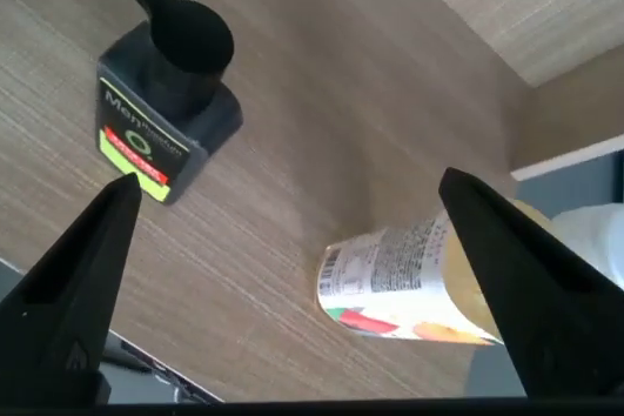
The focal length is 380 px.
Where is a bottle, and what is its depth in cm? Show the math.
Pixel: (169, 109)
Endpoints: (99, 61), (235, 130)
Span in pixels = sqrt((235 - 99)^2 + (130 - 61)^2) = 153 px
Physical span: about 6.2 cm
Depth = focal length * physical span / span in pixels = 380 * 6.2 / 153 = 15.4 cm
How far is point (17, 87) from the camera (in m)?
0.222
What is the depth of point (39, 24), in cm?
23.5
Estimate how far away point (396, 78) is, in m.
0.341
